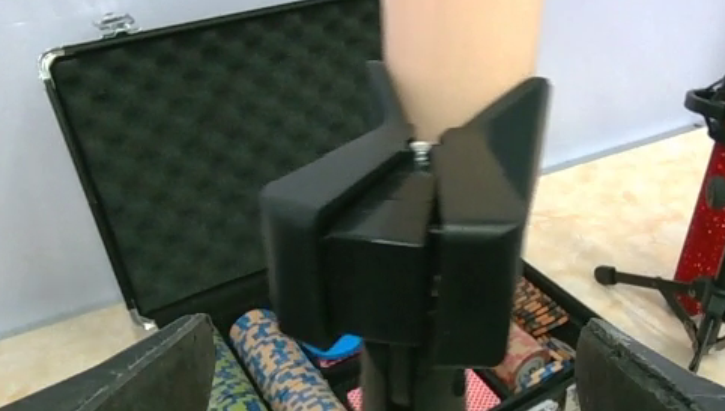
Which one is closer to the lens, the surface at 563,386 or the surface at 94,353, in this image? The surface at 563,386
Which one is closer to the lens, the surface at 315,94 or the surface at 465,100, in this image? The surface at 465,100
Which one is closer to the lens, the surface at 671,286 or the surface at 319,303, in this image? The surface at 319,303
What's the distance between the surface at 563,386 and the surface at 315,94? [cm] About 30.1 centimeters
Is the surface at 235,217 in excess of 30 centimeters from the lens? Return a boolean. True
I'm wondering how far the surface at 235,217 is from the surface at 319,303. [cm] About 44.0 centimeters
